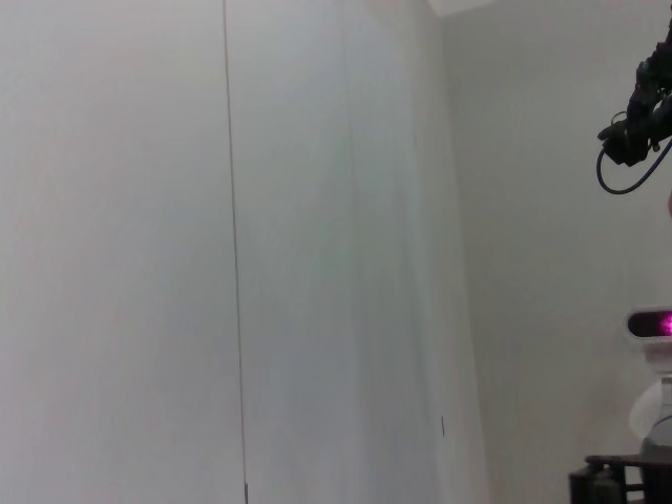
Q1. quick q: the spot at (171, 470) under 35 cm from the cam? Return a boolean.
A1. False

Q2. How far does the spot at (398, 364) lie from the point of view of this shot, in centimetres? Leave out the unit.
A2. 110.3

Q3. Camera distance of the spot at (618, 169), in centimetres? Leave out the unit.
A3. 149.6

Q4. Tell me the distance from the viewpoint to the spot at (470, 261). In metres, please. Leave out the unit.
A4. 1.619

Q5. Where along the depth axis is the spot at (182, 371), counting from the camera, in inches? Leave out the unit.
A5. 23.6

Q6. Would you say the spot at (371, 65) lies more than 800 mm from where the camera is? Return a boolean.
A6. True

